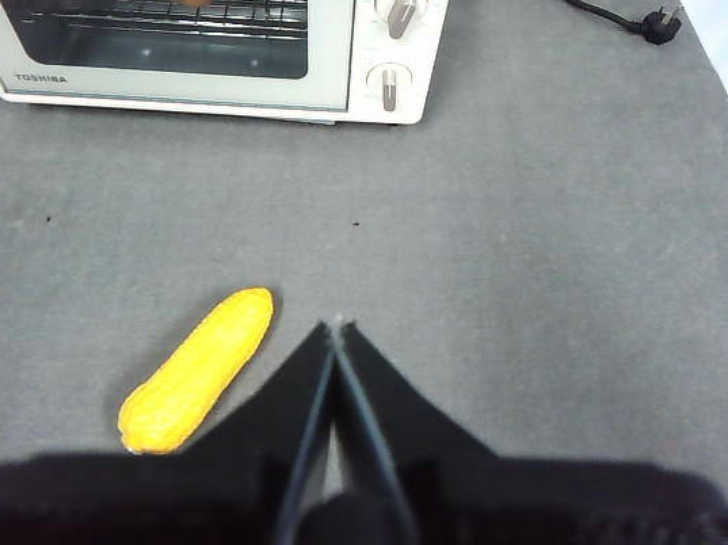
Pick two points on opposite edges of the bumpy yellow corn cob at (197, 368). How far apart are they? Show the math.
Physical size ≈ 4.1 cm
Endpoints: (177, 348), (221, 392)
Size in the image = sqrt((221 - 177)^2 + (392 - 348)^2) = 62 px
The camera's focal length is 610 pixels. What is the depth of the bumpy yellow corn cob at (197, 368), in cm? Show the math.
Depth = focal length * physical size / size in the image = 610 * 4.1 / 62 = 40.3 cm
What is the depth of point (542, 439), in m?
0.421
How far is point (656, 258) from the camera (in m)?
0.505
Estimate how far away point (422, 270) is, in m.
0.488
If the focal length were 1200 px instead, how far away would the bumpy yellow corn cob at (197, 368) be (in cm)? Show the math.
Depth = focal length * physical size / size in the image = 1200 * 4.1 / 62 = 79.4 cm
